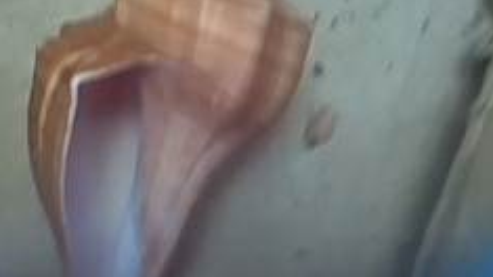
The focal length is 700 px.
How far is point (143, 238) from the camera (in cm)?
8.5
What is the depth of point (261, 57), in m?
0.076
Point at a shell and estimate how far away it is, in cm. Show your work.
Position in the image: (149, 91)
Opposite edges: (32, 92), (203, 189)
Span in the image = sqrt((203 - 32)**2 + (189 - 92)**2) = 197 px
Real span ~ 2.3 cm
Depth = focal length * real span / span in the image = 700 * 2.3 / 197 = 8.2 cm
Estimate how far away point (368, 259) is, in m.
0.093
